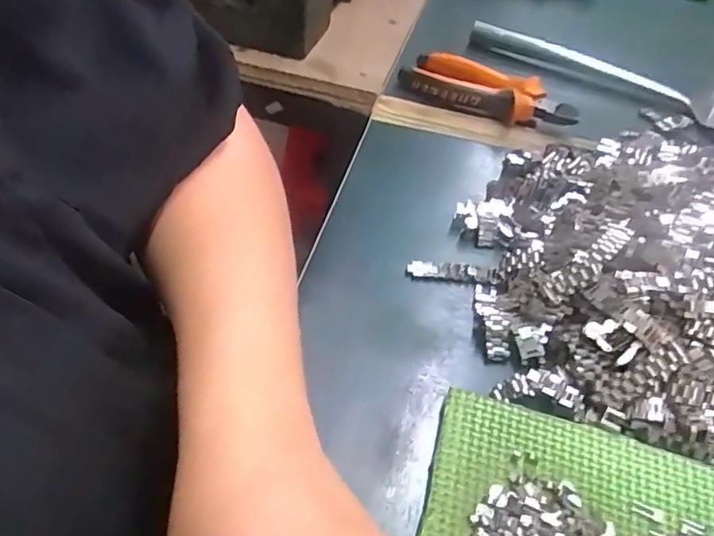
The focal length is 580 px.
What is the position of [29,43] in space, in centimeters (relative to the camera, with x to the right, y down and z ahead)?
(-11.7, -8.0, 20.4)

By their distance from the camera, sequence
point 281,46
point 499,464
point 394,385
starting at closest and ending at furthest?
point 499,464 → point 394,385 → point 281,46

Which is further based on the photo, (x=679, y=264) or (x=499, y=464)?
(x=679, y=264)

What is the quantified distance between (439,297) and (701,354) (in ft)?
0.460

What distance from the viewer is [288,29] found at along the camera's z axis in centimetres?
55.8

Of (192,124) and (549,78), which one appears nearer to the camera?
(192,124)

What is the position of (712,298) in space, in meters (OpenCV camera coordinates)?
(0.187, 0.017, 0.317)

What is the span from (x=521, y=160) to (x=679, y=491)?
0.259 metres

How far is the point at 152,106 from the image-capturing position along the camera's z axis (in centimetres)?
25.6

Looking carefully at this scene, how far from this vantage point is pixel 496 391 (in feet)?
1.021

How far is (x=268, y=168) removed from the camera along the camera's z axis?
0.315 meters

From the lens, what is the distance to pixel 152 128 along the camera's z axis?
0.846ft

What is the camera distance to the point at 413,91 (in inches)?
20.61

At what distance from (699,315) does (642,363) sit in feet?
0.141

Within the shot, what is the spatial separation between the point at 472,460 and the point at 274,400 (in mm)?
114

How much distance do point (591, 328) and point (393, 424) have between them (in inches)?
4.63

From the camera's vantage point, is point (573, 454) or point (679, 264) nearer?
point (573, 454)

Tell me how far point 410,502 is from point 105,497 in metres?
0.141

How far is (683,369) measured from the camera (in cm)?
30.3

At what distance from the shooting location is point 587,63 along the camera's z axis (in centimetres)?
57.1

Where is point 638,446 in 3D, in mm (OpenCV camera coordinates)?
(139, 89, 292)

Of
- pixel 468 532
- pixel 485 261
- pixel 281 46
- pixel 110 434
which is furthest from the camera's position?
pixel 281 46

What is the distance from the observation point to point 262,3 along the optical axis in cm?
55.3
